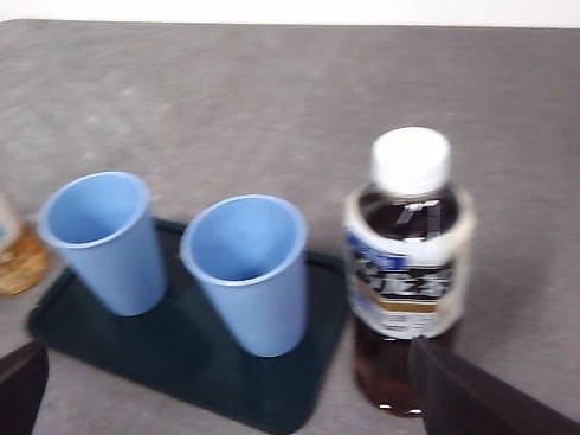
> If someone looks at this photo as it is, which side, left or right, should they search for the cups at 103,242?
left
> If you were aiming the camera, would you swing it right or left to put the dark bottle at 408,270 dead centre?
right
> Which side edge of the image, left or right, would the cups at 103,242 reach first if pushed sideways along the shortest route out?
left
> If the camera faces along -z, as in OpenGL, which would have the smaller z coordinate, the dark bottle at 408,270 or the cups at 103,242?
the cups
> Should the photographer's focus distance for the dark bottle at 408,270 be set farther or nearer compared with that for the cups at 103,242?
nearer
